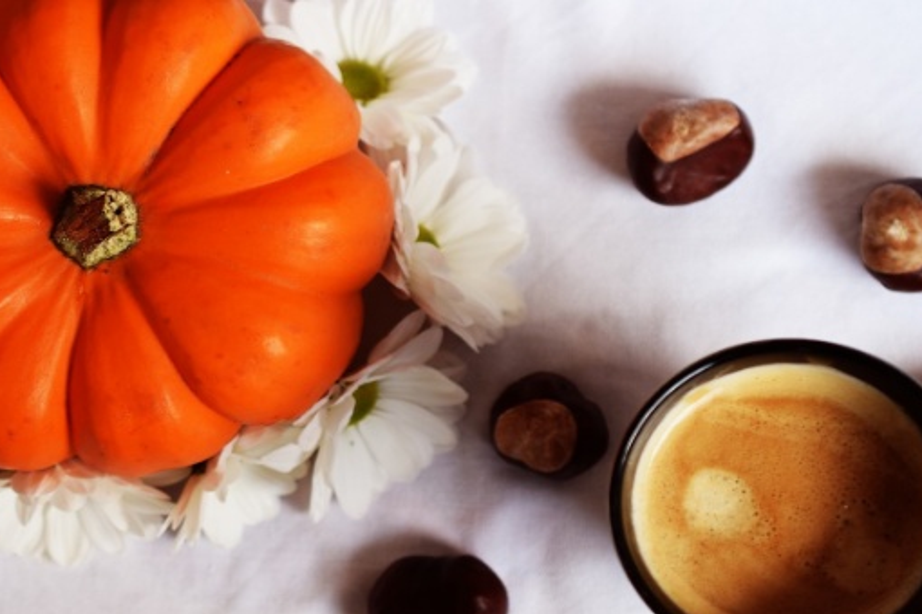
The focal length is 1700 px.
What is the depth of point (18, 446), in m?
0.352
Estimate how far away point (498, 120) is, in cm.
41.2
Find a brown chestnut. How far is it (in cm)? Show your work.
Location: (438, 609)
Opposite edges: (367, 607), (507, 613)
Size in pixels = sqrt((507 - 367)**2 + (613 - 607)**2) = 140 px
True size ~ 3.2 cm
Distance = focal length * true size / size in pixels = 1700 * 3.2 / 140 = 38.9 cm
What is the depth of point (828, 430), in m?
0.372
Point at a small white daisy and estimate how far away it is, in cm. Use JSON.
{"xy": [49, 511], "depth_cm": 38.9}
